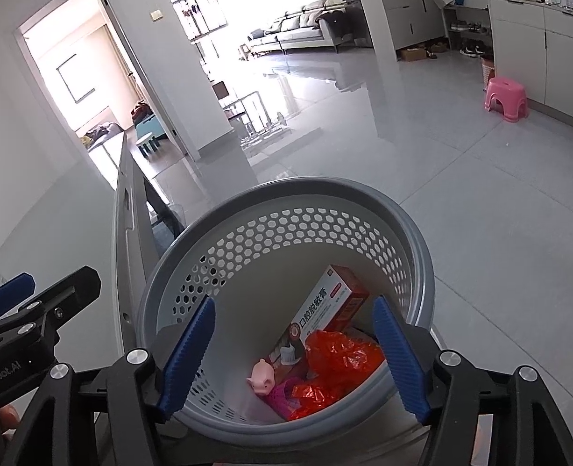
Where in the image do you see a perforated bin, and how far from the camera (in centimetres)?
x=386, y=214, 23.8 centimetres
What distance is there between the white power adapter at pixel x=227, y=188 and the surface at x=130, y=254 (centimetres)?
I don't see a white power adapter.
